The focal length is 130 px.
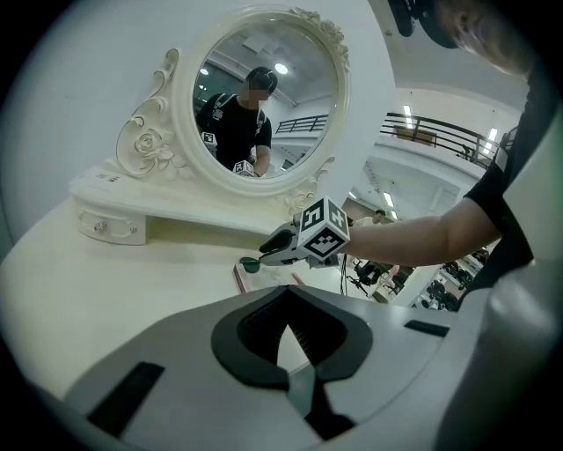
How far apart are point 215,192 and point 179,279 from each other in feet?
0.792

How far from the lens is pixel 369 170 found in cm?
333.9

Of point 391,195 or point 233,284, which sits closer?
point 233,284

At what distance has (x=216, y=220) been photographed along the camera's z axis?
28.0 centimetres

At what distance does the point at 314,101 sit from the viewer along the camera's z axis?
3825 millimetres

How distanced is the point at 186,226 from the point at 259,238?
255 mm

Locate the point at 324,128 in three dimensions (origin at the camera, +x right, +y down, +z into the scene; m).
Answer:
(0.168, -0.385, 0.458)

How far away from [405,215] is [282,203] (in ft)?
17.145

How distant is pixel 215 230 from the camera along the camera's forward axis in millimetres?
400

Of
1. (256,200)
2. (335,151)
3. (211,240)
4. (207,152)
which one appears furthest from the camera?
(335,151)

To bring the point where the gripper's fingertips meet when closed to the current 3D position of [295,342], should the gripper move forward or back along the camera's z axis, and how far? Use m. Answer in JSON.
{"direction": "forward", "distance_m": 0.084}

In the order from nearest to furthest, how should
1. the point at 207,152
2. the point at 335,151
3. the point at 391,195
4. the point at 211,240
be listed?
1. the point at 207,152
2. the point at 211,240
3. the point at 335,151
4. the point at 391,195

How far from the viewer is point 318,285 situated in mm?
397

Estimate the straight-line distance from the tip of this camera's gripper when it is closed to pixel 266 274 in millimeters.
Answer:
249

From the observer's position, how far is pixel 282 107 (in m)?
4.442

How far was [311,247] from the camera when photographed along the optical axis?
218 millimetres

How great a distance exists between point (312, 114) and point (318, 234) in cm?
541.2

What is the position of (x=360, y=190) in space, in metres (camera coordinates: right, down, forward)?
(2.657, -1.118, 4.113)

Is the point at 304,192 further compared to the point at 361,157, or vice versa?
the point at 361,157

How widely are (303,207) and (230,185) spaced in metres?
0.300

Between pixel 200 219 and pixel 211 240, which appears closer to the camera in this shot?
pixel 200 219

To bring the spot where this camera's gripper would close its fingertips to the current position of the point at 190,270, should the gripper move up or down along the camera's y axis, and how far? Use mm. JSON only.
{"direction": "down", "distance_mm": 43}

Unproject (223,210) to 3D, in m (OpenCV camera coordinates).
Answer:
(-0.166, -0.034, 0.351)

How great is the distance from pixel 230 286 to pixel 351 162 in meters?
0.736

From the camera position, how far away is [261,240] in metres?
0.503

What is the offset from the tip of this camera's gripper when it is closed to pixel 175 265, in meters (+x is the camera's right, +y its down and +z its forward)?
(-0.223, 0.031, 0.108)

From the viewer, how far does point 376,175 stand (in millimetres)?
3378
